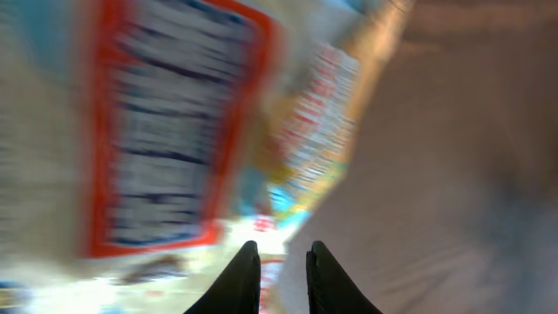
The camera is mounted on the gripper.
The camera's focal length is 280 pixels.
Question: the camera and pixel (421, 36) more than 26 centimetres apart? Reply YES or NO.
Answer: NO.

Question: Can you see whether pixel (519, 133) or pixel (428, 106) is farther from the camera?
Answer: Pixel (519, 133).

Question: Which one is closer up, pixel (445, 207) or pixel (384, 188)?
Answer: Pixel (384, 188).

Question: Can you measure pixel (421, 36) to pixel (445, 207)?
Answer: About 12.4 centimetres.

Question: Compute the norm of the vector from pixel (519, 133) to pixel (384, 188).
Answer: About 12.7 centimetres.

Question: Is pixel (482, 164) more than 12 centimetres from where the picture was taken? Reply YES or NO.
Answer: YES.

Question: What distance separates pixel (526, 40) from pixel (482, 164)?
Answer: About 8.7 centimetres.

